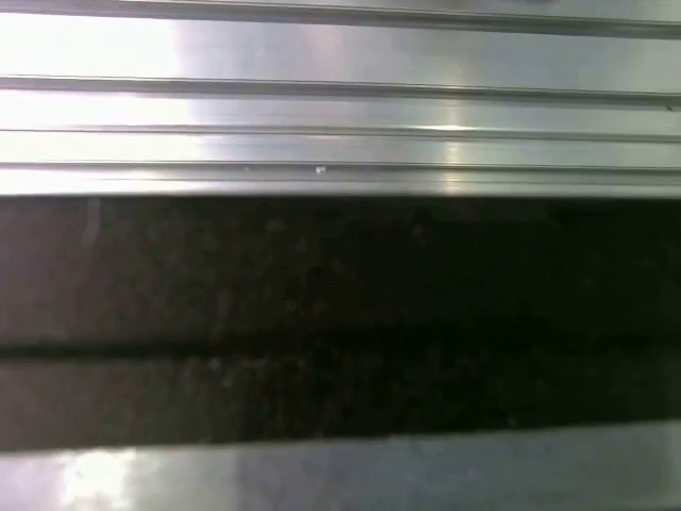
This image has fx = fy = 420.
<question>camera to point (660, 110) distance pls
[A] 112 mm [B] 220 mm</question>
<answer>B</answer>
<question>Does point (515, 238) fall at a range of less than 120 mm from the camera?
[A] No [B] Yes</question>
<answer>A</answer>
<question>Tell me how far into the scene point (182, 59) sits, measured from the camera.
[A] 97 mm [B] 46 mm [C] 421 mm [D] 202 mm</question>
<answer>D</answer>
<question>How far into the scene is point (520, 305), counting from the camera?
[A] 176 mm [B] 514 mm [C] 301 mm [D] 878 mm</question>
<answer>A</answer>
